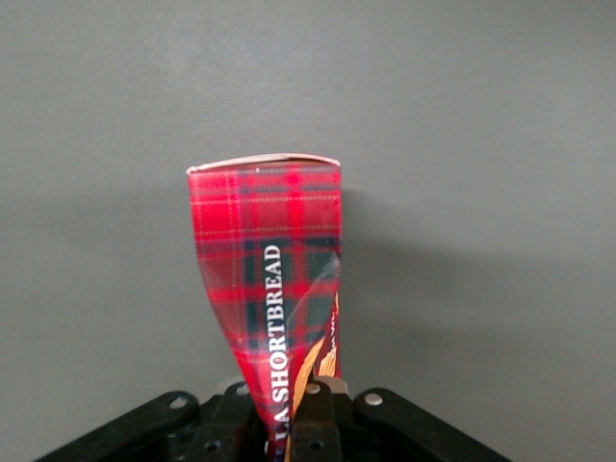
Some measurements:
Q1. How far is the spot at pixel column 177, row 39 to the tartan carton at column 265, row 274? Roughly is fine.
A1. 0.21m

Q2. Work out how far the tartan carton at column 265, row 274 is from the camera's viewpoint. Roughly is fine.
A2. 0.10m

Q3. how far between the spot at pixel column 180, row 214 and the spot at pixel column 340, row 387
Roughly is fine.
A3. 0.18m

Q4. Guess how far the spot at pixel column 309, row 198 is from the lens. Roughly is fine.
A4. 0.10m

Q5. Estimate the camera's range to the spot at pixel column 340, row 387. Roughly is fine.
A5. 0.13m

